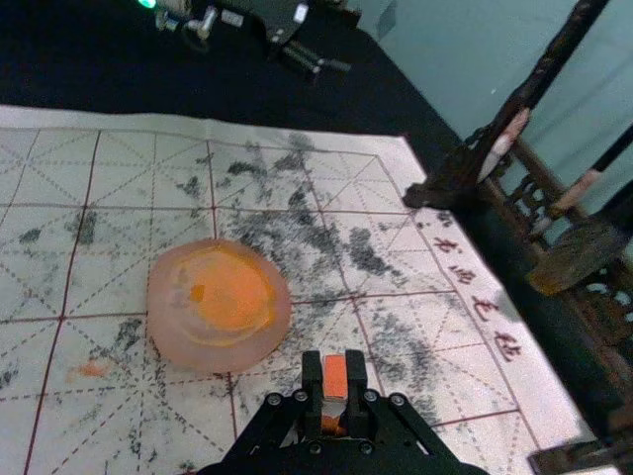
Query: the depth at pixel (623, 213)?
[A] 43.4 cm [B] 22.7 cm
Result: B
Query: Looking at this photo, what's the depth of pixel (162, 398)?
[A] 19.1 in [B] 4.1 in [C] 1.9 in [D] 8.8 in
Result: D
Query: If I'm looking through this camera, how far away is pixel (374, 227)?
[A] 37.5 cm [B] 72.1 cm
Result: A
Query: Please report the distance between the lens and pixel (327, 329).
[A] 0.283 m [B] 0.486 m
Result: A
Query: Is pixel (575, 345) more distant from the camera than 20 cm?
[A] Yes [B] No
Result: A
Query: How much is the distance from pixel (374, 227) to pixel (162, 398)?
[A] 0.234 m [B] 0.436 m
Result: A
